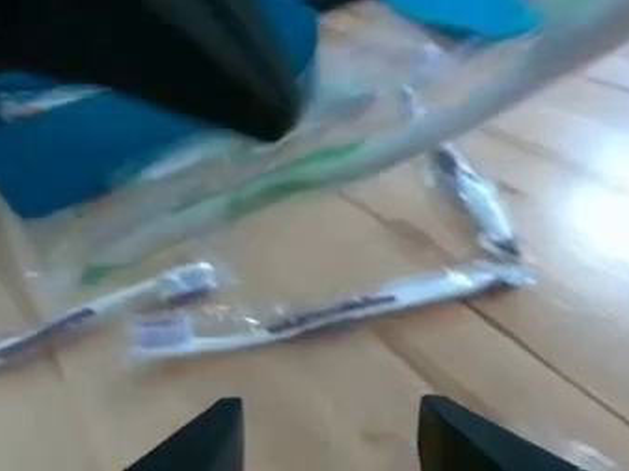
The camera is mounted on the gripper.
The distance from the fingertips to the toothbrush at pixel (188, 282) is 222 mm.
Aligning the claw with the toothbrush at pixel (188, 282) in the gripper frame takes 62 mm to the left and 35 mm down.
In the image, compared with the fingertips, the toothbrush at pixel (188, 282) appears higher.
